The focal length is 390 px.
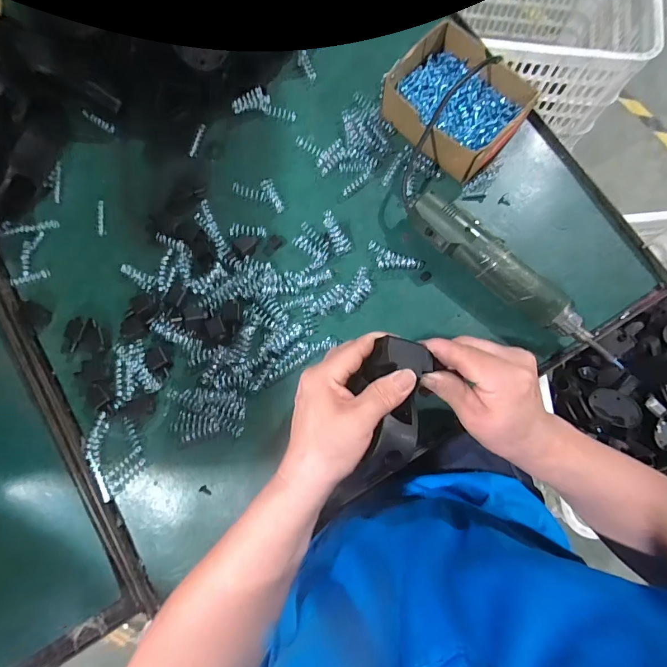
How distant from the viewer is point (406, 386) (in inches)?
11.18

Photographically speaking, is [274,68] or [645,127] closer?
[274,68]

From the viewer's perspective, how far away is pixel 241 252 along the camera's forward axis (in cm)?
41.8

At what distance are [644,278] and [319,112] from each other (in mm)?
414

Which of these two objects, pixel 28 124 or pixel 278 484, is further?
pixel 28 124

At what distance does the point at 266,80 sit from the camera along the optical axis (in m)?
0.478

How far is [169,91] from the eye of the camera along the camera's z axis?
0.446 meters

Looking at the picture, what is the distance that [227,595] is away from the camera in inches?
10.64

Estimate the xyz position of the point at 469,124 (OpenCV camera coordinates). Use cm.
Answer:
(15.4, -23.6, 43.9)

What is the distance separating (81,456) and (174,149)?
1.176 feet

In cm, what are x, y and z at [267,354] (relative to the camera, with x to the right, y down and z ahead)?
(-6.9, 2.2, 40.5)

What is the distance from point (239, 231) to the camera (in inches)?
17.13

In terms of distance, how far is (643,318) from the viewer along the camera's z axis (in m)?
0.866

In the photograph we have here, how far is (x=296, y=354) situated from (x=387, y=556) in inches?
7.98

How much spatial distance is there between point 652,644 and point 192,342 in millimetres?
412

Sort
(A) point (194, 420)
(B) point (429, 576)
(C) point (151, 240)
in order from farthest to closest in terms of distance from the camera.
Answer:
(C) point (151, 240)
(A) point (194, 420)
(B) point (429, 576)

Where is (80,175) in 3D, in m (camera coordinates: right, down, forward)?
(-0.299, -0.187, 0.458)

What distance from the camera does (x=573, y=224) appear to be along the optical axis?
44.0cm

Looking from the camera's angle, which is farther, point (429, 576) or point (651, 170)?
point (651, 170)

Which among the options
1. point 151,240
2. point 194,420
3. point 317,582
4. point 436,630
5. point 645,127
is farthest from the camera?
point 645,127

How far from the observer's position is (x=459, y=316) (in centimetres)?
41.6

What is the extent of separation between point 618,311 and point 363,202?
0.987 ft

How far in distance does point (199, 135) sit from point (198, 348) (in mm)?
259
